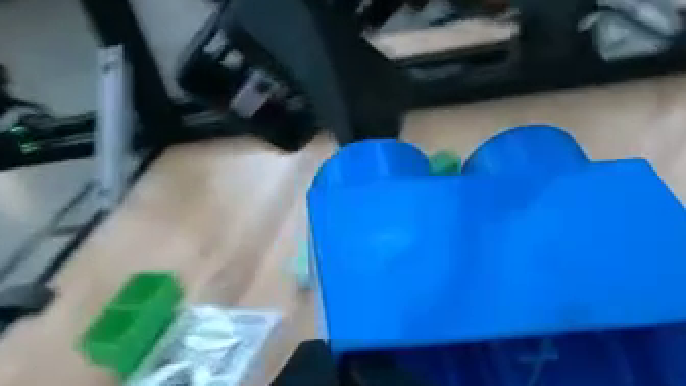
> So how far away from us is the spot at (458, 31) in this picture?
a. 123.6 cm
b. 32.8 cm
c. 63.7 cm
c. 63.7 cm
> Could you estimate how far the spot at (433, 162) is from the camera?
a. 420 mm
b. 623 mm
a. 420 mm
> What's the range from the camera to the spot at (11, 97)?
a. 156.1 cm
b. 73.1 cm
b. 73.1 cm
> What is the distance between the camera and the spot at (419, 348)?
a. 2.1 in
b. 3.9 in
b. 3.9 in
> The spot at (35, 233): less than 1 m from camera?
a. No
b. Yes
a. No
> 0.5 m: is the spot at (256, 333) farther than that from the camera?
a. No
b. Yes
a. No
